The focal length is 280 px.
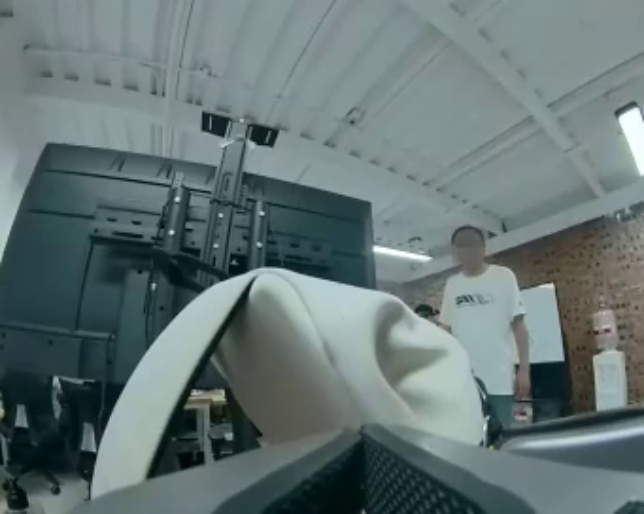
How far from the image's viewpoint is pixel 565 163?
2.598m

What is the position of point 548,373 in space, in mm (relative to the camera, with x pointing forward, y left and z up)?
(2647, -2759, -1403)

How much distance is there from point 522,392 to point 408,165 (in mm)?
2616

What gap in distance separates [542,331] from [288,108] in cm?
372.1

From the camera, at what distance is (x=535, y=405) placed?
2.702 metres

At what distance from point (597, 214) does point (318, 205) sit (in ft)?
13.275

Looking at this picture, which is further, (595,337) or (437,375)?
(595,337)

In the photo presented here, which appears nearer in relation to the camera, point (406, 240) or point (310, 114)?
point (310, 114)

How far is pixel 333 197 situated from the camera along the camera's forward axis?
1.128 meters

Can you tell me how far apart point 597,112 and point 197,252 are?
11.063 ft

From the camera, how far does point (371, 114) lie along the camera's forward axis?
2418 mm

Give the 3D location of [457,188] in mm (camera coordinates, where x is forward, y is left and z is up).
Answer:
(3443, -1760, 941)

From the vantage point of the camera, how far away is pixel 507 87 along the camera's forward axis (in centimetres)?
168.8

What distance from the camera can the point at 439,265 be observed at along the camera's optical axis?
466.8 cm

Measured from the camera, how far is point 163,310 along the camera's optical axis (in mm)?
635

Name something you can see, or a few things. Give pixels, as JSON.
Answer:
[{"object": "bag", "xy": [325, 354]}]

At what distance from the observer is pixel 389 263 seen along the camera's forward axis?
489.3 centimetres

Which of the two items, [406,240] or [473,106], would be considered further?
[406,240]
